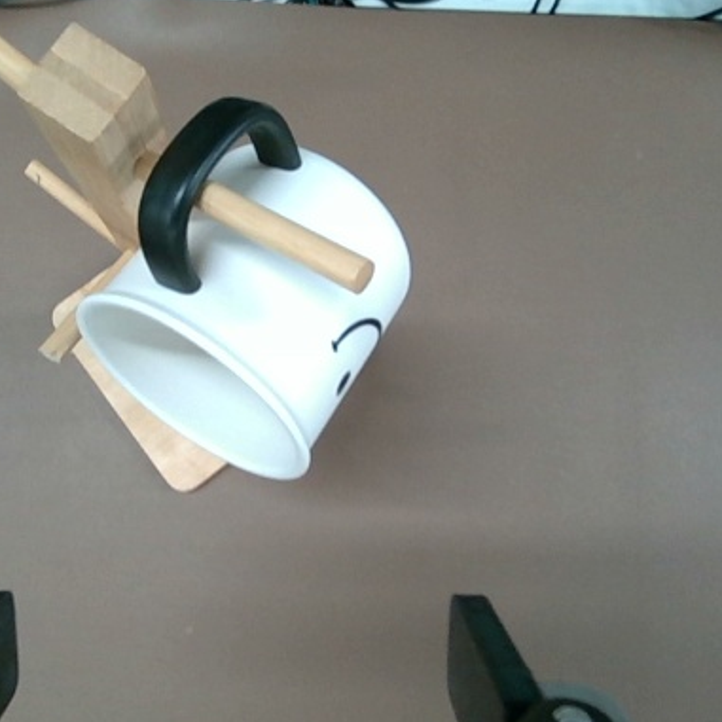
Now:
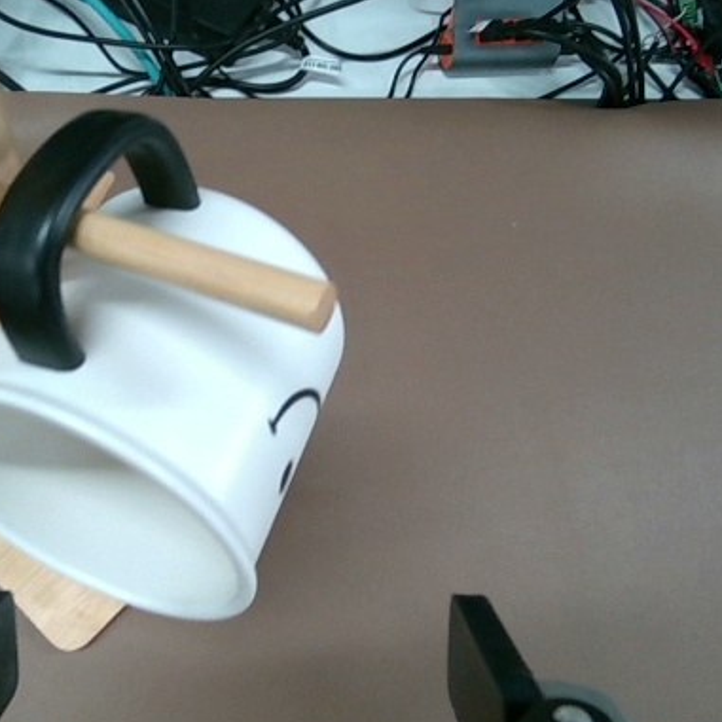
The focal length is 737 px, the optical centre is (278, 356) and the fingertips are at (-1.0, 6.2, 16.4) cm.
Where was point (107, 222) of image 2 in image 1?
[223, 192]
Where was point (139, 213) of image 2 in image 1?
[253, 169]
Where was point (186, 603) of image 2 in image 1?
[266, 469]
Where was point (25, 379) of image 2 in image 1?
[158, 297]
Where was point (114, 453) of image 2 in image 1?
[215, 357]
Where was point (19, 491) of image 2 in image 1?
[151, 368]
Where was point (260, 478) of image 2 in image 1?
[320, 384]
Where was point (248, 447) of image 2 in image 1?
[313, 360]
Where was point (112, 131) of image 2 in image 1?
[237, 117]
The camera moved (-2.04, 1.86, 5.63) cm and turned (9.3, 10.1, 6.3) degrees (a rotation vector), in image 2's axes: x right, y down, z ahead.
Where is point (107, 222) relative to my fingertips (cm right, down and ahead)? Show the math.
Match in image 1: (223, 192)
Lens distortion: small
Without the rotation = (223, 192) rotated by (-9.3, -10.1, -6.3) degrees = (80, 325)
Disparity in y = 325 − 222 = 103 px
Pixels from centre = 325 − 356 = -31 px
Depth = (focal length × move down − pixels from centre × move ahead) / disparity = (737 × 1.86 − (-31) × 5.63) / 103 = (1370.82 − (-174.53)) / 103 = 1545.35 / 103 = 15.0 cm
Right of the camera = (x − centre x) × depth / focal length = (107 − 278) × 15.0 / 737 = -3.5 cm
Down from the camera = (y − centre y) × depth / focal length = (222 − 356) × 15.0 / 737 = -2.7 cm
Offset = (right, down, depth) − fingertips = (-3.5, -2.7, 15.0) − (-1.0, 6.2, 16.4) = (-2.5, -8.9, -1.4) cm
Between the fingers? no
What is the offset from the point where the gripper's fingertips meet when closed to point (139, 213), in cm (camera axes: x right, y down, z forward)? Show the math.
Match in image 1: (253, 169)
Lens distortion: small
Without the rotation = (253, 169) rotated by (-9.3, -10.1, -6.3) degrees = (109, 300)
Disparity in y = 300 − 213 = 87 px
Pixels from centre = 300 − 356 = -56 px
Depth = (focal length × move down − pixels from centre × move ahead) / disparity = (737 × 1.86 − (-56) × 5.63) / 87 = (1370.82 − (-315.28)) / 87 = 1686.1 / 87 = 19.4 cm
Right of the camera = (x − centre x) × depth / focal length = (139 − 278) × 19.4 / 737 = -3.7 cm
Down from the camera = (y − centre y) × depth / focal length = (213 − 356) × 19.4 / 737 = -3.8 cm
Offset = (right, down, depth) − fingertips = (-3.7, -3.8, 19.4) − (-1.0, 6.2, 16.4) = (-2.7, -10.0, 3.0) cm
Between the fingers? no
